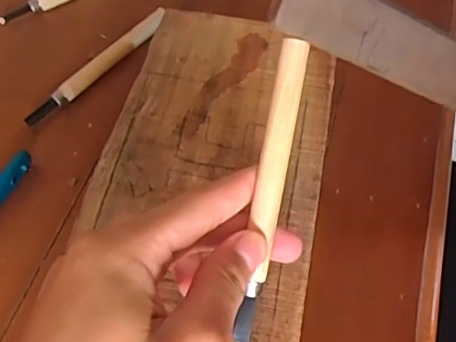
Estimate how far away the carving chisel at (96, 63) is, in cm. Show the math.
Opposite edges: (26, 125), (165, 11)
Physical size: about 12.2 cm
Apparent size = sqrt((165 - 26)^2 + (125 - 11)^2) = 180 px
Focal length: about 500 px
Distance = focal length * physical size / apparent size = 500 * 12.2 / 180 = 33.9 cm
